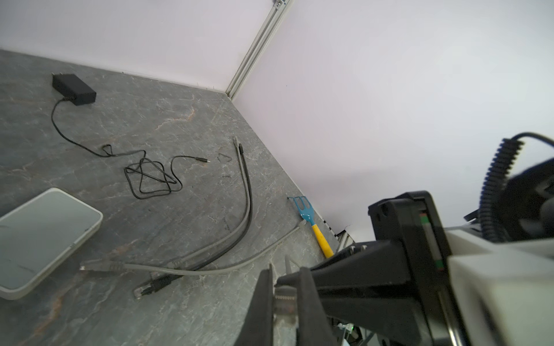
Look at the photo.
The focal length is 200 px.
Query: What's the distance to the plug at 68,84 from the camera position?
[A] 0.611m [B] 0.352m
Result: B
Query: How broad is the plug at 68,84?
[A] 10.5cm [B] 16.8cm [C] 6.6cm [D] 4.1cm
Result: D
